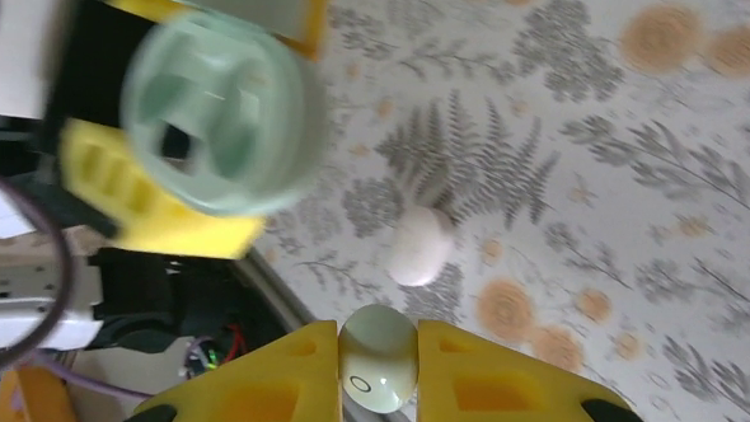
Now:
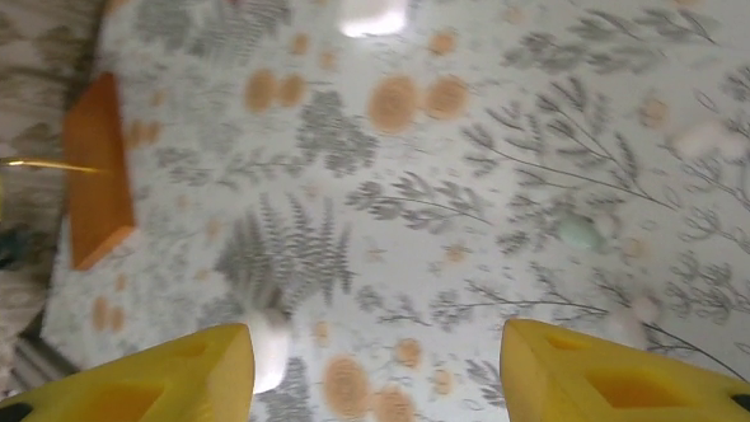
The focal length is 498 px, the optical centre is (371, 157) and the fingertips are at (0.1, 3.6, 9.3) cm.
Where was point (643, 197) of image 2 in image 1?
out of view
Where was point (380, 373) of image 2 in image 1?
[552, 312]
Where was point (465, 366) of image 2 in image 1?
[663, 342]
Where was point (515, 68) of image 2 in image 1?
out of view
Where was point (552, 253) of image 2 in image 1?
out of view
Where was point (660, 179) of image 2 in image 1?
out of view
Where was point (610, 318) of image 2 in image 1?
out of view
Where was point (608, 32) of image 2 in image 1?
out of view
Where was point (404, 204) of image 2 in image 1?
[639, 154]
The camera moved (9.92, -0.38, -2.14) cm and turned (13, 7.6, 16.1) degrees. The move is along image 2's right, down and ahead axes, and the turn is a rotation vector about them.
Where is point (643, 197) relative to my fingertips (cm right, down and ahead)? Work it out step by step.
In image 1: out of view, so can't triangulate
Depth by eye ≈ 24.2 cm
Right of the camera ≈ 13.4 cm
Down from the camera ≈ 2.0 cm
Offset = (right, down, depth) − fingertips = (13.4, 2.0, 24.2) − (0.1, 3.6, 9.3) = (13.3, -1.6, 14.9) cm
If I closed now, would that point be between the fingertips? no
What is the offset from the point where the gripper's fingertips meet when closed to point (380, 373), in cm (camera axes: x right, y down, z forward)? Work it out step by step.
In image 1: (552, 312)
Lens distortion: small
Corrected for the turn = (552, 312) rotated by (-13, -7.6, -16.1) degrees = (546, 383)
Parallax in x = 546 − 380 = 166 px
Pixels from centre = 546 − 371 = 175 px
Depth = (focal length × move right − pixels from centre × move ahead) ÷ parallax = (498 × 9.92 − 175 × (-2.14)) ÷ 166 = (4940.16 − (-374.5)) ÷ 166 = 5314.66 ÷ 166 = 32.0 cm
Right of the camera = (x − centre x) × depth ÷ focal length = (380 − 371) × 32.0 ÷ 498 = 0.6 cm
Down from the camera = (y − centre y) × depth ÷ focal length = (373 − 157) × 32.0 ÷ 498 = 13.9 cm
Offset = (right, down, depth) − fingertips = (0.6, 13.9, 32.0) − (0.1, 3.6, 9.3) = (0.5, 10.3, 22.7) cm
If I closed now, would that point be between the fingertips? no
